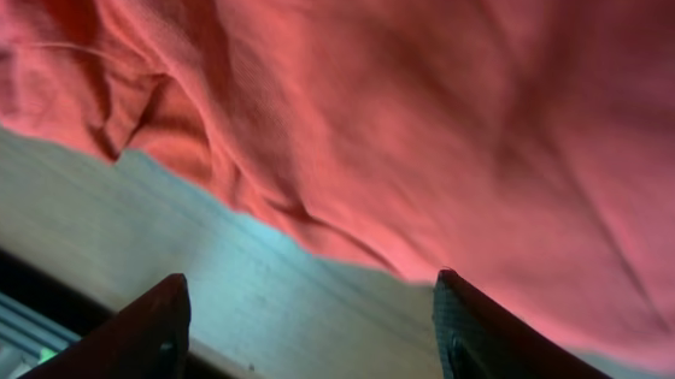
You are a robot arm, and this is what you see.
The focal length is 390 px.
gripper-frame in-plane fingertip move to the red cloth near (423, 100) (inches): 1.5 to the right, 1.4 up
camera range to the red cloth (inches): 5.2
